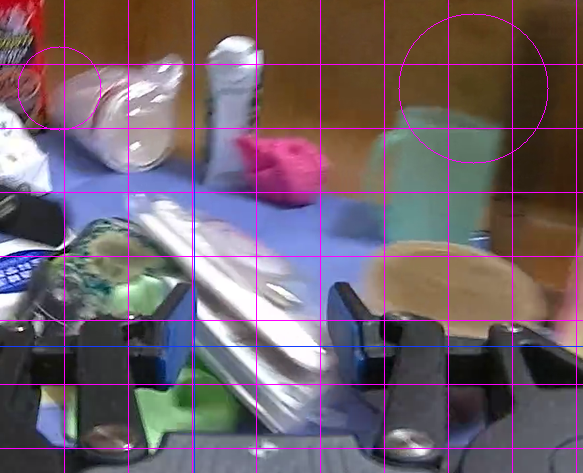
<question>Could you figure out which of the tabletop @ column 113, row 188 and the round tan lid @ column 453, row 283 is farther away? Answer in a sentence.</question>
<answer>The tabletop is further.</answer>
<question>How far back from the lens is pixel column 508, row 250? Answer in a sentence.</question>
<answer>Pixel column 508, row 250 sits about 371 mm away.</answer>
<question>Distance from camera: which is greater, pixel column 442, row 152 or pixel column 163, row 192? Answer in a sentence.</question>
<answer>Pixel column 163, row 192 sits farther back.</answer>
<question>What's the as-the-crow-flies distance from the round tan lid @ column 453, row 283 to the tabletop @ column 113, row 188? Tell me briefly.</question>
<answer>Roughly 301 mm.</answer>
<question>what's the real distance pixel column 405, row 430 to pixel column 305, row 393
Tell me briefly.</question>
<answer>Approximately 133 mm.</answer>
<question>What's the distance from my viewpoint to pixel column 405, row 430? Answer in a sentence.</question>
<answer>The camera is 62 mm from pixel column 405, row 430.</answer>
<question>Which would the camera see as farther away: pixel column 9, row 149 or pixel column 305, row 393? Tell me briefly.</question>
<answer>pixel column 9, row 149</answer>
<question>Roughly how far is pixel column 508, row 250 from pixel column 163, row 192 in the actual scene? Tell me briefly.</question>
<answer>About 293 mm.</answer>
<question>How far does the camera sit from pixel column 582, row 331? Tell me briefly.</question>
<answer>Estimated at 265 mm.</answer>
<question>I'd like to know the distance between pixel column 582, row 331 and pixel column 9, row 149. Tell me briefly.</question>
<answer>423 mm</answer>
